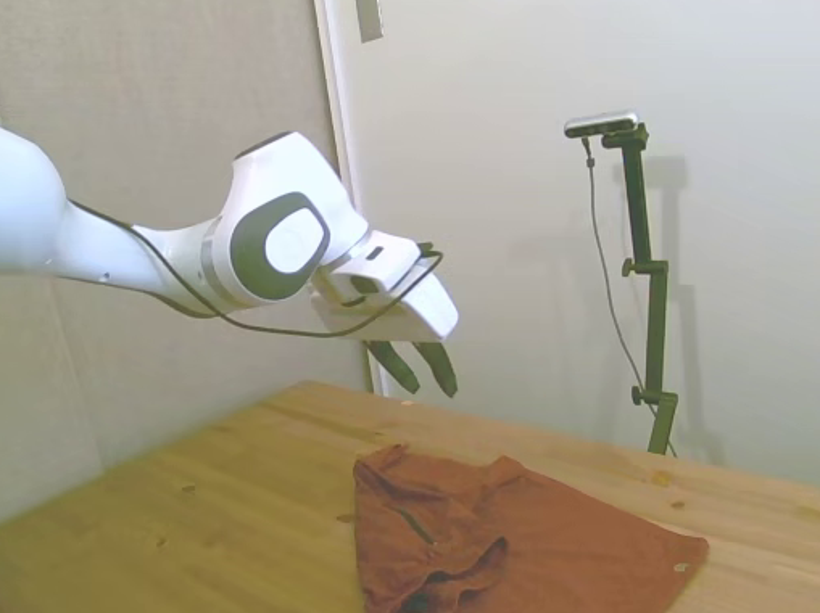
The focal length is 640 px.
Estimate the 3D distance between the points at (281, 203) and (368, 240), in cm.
11.0
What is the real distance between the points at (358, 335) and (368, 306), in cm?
6.4
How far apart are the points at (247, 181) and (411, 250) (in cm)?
16.9
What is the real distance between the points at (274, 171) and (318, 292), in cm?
18.7
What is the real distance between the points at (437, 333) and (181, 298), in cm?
25.9
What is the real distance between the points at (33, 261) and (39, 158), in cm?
7.4
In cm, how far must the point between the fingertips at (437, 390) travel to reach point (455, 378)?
4.2
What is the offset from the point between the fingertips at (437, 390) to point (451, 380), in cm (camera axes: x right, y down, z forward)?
1.4, -1.6, -3.8
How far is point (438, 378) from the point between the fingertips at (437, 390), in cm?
4.9
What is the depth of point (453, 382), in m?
0.731
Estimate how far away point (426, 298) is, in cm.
62.9
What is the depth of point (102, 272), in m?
0.579
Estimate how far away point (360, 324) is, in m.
0.731
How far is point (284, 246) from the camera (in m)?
0.569
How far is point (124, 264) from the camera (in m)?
0.592
